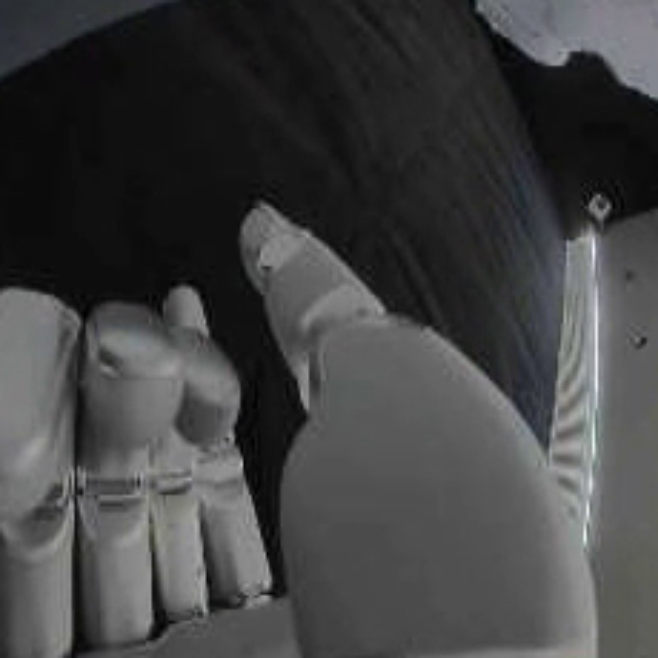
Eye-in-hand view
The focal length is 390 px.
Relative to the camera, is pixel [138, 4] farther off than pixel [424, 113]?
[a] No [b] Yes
[a]
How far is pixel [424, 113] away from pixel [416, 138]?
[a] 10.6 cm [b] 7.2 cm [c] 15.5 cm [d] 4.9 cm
[c]
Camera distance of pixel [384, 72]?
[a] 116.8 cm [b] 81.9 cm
[a]
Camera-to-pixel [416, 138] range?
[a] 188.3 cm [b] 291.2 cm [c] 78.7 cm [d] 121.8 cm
[d]
